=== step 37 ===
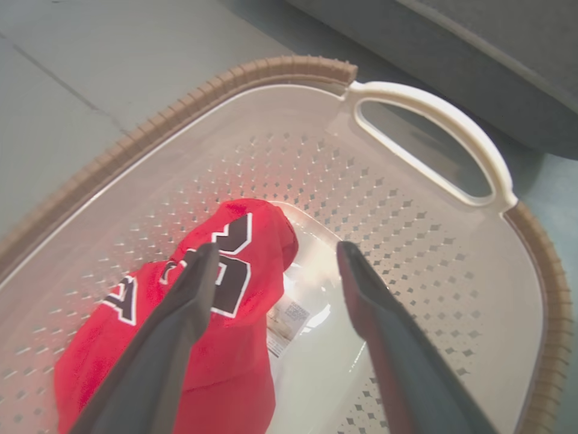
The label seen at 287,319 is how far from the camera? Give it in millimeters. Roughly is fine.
~278 mm
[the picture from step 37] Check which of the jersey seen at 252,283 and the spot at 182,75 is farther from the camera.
The spot at 182,75
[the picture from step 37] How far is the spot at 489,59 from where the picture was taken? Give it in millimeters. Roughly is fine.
~252 mm
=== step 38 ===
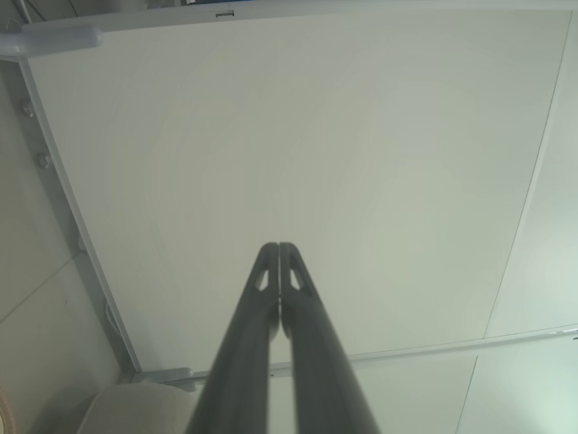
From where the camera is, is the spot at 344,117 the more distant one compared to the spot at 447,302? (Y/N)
N
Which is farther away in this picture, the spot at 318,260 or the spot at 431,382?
The spot at 431,382
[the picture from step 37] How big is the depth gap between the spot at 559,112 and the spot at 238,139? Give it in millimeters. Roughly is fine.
~49 mm
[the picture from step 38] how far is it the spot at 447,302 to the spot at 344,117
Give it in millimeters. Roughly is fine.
~632 mm
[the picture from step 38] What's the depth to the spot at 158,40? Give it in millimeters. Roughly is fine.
~557 mm
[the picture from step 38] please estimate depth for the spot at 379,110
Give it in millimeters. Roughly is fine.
~640 mm
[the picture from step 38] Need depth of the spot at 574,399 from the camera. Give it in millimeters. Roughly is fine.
~1094 mm
